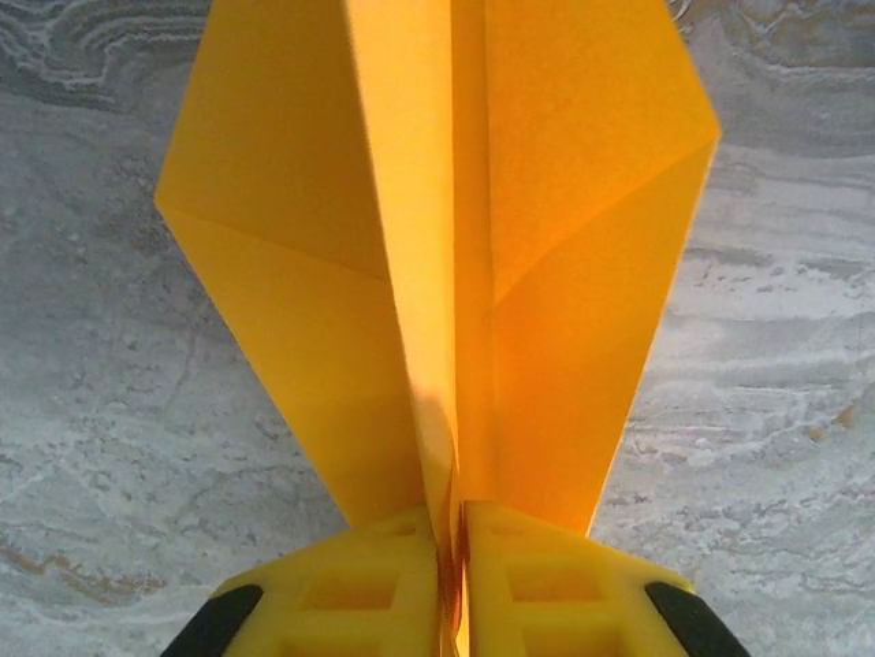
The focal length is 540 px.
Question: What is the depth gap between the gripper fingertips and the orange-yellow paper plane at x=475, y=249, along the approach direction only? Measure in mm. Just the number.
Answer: 21

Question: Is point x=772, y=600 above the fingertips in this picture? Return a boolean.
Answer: false

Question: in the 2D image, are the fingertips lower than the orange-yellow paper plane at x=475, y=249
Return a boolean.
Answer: true

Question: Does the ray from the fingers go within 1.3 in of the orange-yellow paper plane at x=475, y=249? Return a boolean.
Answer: false

